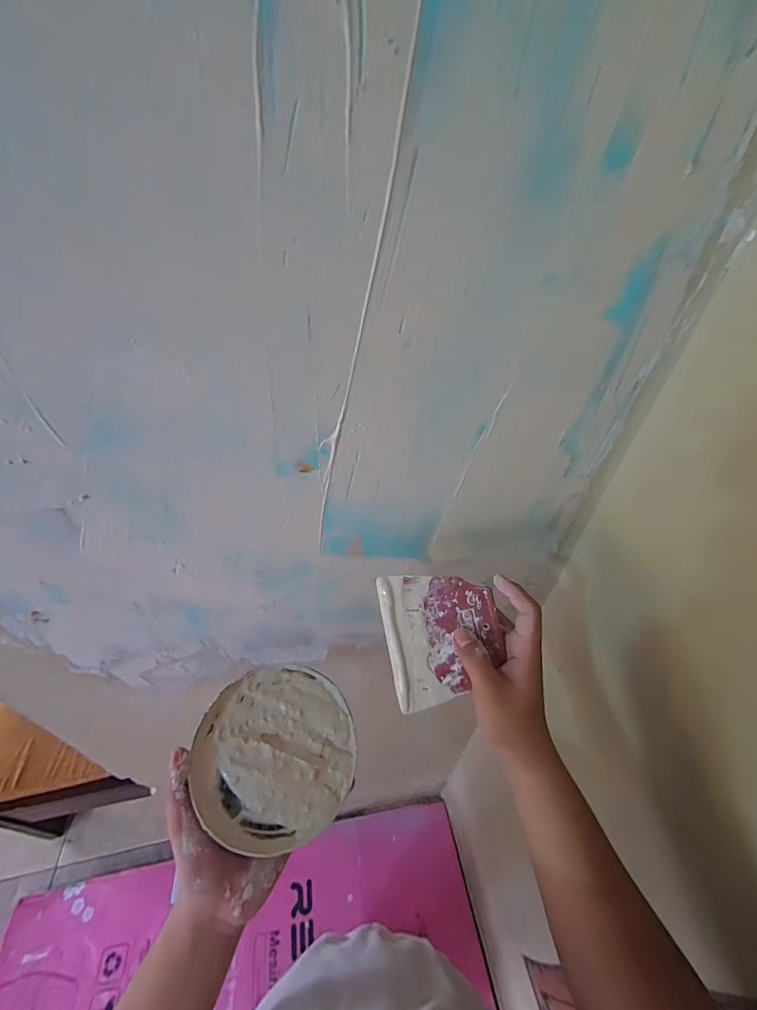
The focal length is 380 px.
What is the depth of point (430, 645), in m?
0.350
